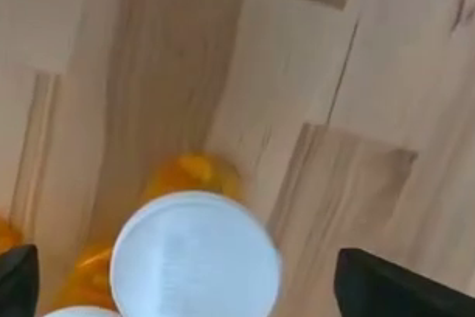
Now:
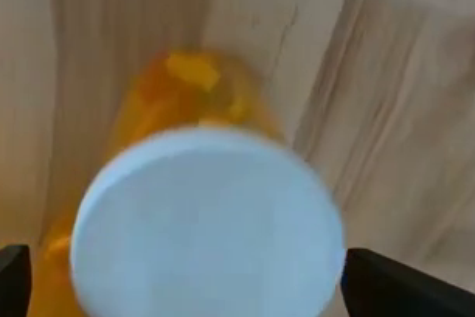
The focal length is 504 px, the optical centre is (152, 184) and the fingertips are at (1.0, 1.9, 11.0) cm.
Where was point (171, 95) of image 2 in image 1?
[180, 180]
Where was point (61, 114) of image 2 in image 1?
[101, 191]
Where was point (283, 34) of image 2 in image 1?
[261, 149]
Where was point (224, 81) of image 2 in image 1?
[218, 175]
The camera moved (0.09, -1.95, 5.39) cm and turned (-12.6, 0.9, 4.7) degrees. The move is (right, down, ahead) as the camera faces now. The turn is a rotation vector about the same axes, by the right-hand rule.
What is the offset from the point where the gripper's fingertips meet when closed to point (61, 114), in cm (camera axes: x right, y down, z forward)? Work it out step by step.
Same point in image 1: (101, 191)
Lens distortion: small
With the camera's turn undone = (101, 191) rotated by (12.6, -0.9, -4.7) degrees = (88, 83)
Shift in y = 83 - 114 = -31 px
Pixels from centre = 83 - 184 = -101 px
Depth = (focal length · move down - pixels from centre · move ahead) / shift = (504 · (-1.95) - (-101) · 5.39) / (-31) = (-982.8 - (-544.39)) / (-31) = -438.41 / (-31) = 14.1 cm
Right of the camera = (x - centre x) · depth / focal length = (61 - 152) · 14.1 / 504 = -2.5 cm
Down from the camera = (y - centre y) · depth / focal length = (114 - 184) · 14.1 / 504 = -2.0 cm
From the fingertips = (right, down, depth) - fingertips = (-2.5, -2.0, 14.1) - (1.0, 1.9, 11.0) = (-3.5, -3.9, 3.1) cm
Would the fingertips close on that exact spot? no
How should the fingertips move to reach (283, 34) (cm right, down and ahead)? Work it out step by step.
Same point in image 1: (261, 149)
Lens distortion: small
With the camera's turn undone = (261, 149) rotated by (12.6, -0.9, -4.7) degrees = (249, 25)
Shift in x = 249 - 283 = -34 px
Pixels from centre = 249 - 152 = 97 px
Depth = (focal length · move right - pixels from centre · move ahead) / shift = (504 · 0.09 - 97 · 5.39) / (-34) = (45.36 - 522.83) / (-34) = -477.47 / (-34) = 14.0 cm
Right of the camera = (x - centre x) · depth / focal length = (283 - 152) · 14.0 / 504 = 3.6 cm
Down from the camera = (y - centre y) · depth / focal length = (34 - 184) · 14.0 / 504 = -4.2 cm
From the fingertips = (right, down, depth) - fingertips = (3.6, -4.2, 14.0) - (1.0, 1.9, 11.0) = (2.6, -6.1, 3.0) cm
Would the fingertips close on that exact spot? no
